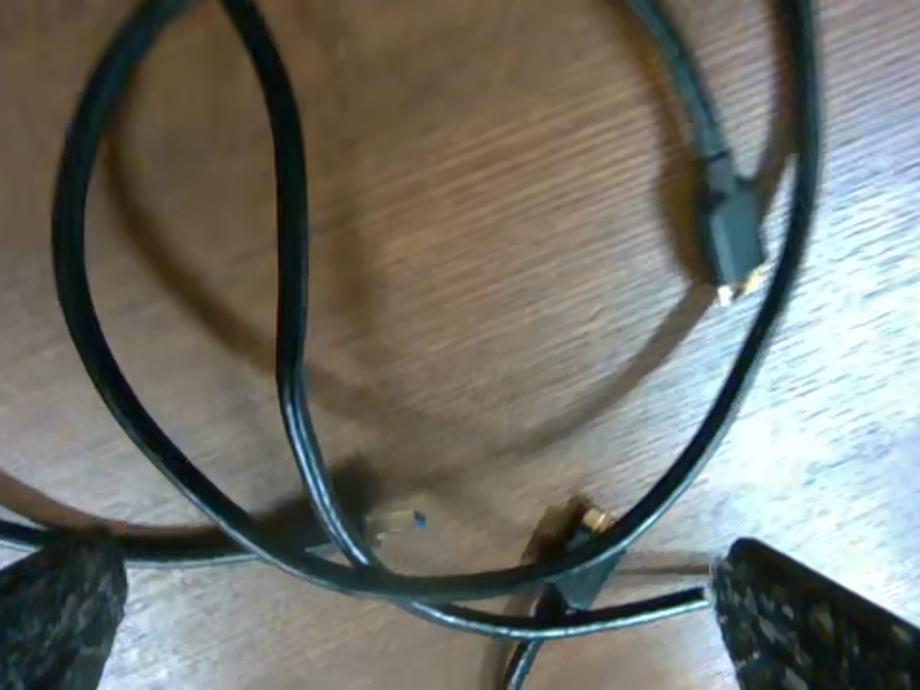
What distance separates the smaller plug seen at (729, 207) from the camera, in centimeters? A rough figure will do. Digits only. 15
Figure out the length of the smaller plug seen at (729, 207). Report lengths in centimeters. A rough figure will do. Digits only. 4
